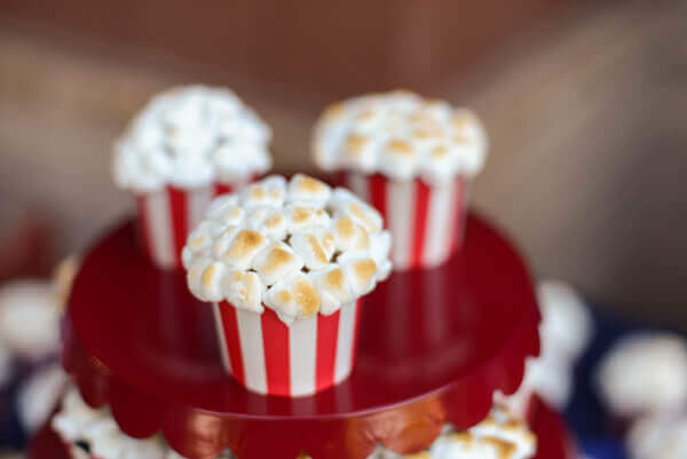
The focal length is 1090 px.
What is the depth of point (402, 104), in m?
0.460
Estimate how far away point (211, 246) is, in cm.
37.0
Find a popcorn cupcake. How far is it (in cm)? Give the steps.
Pixel: (287, 281)
Opposite edges: (281, 393), (297, 175)
Size in pixels = √((297 − 281)² + (393 − 175)²) = 219 px
Real size ≈ 7.3 cm
Distance from the camera = focal length × real size / size in pixels = 1090 × 7.3 / 219 = 36.3 cm
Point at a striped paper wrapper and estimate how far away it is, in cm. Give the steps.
Pixel: (287, 349)
Opposite edges: (220, 347), (355, 351)
Size in pixels = √((355 − 220)² + (351 − 347)²) = 135 px
Real size ≈ 4.6 cm
Distance from the camera = focal length × real size / size in pixels = 1090 × 4.6 / 135 = 37.1 cm
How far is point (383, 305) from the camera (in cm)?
42.9
